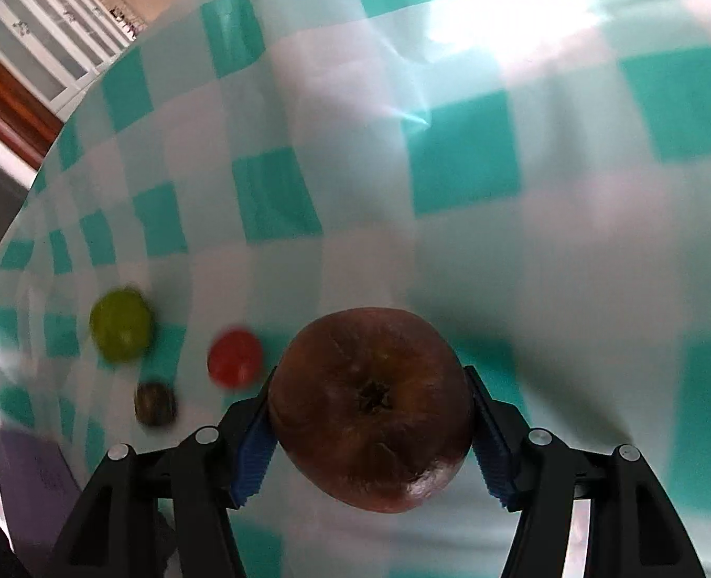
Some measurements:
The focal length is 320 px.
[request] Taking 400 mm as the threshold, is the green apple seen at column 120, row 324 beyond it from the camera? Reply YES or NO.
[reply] NO
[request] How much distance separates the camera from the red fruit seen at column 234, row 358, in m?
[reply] ~0.156 m
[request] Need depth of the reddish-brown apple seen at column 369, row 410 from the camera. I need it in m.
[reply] ~0.074 m
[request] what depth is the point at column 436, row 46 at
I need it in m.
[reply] ~0.111 m
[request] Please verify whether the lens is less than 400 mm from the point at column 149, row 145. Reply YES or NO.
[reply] YES
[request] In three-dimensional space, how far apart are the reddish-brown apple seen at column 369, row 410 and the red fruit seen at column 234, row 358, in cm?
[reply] ~10.6 cm
